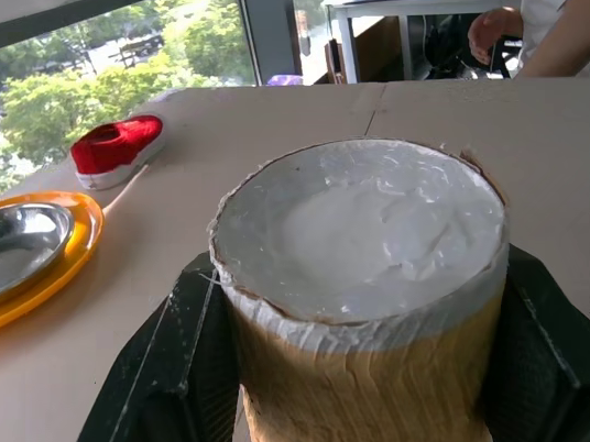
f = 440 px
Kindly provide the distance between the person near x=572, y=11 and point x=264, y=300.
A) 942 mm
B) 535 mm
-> A
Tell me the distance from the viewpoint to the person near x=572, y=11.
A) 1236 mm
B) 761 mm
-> B
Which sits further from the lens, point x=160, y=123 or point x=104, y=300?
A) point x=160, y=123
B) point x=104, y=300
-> A
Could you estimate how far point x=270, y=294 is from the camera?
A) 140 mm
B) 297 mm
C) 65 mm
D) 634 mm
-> C
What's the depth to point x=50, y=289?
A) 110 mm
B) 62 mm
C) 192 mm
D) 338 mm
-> D
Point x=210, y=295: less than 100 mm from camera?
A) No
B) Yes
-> B
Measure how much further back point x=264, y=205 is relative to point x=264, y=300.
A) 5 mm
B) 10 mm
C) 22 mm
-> C
